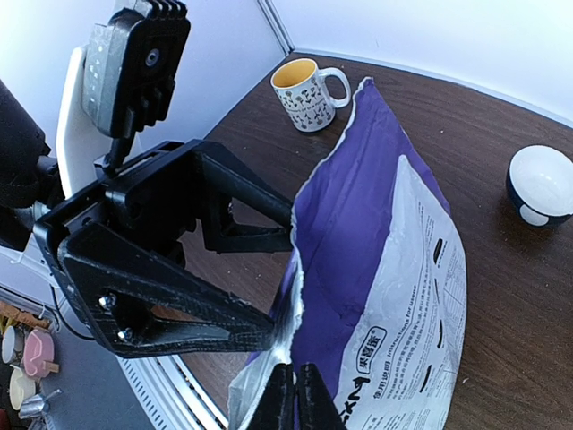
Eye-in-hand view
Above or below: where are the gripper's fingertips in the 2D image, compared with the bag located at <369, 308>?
In the 2D image, the gripper's fingertips are below the bag located at <369, 308>.
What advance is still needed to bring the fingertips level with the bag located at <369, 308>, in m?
Looks like 0.029 m.
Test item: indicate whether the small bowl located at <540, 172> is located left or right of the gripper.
Should be right.
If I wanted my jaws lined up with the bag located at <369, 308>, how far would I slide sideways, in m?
0.030 m to the right, more or less.
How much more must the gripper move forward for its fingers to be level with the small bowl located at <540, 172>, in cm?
About 26.0 cm along the axis.
